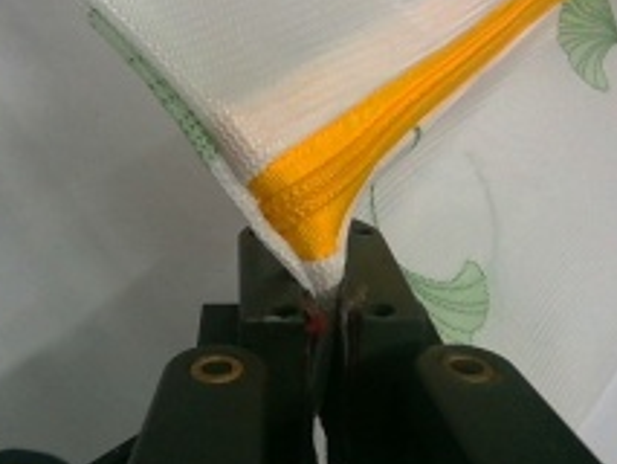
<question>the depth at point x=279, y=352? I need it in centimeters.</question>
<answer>Roughly 7.7 cm from the viewpoint.</answer>
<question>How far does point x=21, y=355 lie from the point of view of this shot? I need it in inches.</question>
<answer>That's 4.5 in.</answer>
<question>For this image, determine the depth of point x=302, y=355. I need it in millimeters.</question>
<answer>Looks like 77 mm.</answer>
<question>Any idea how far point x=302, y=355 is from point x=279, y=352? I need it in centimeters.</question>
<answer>It's about 0.3 cm.</answer>
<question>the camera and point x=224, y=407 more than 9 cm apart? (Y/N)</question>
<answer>N</answer>
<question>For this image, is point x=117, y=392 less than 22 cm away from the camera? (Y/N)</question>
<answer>Y</answer>
